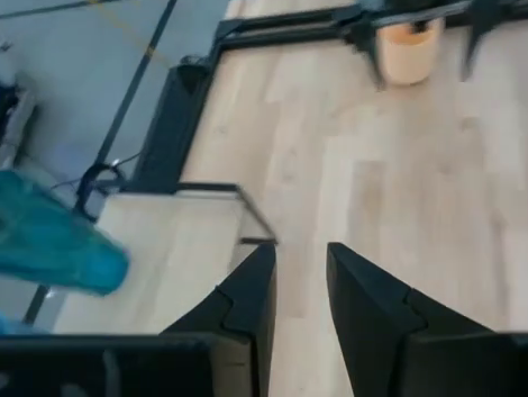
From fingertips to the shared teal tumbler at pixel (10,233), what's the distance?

296 mm

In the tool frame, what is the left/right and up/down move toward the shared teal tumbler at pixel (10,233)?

left by 226 mm / down by 75 mm

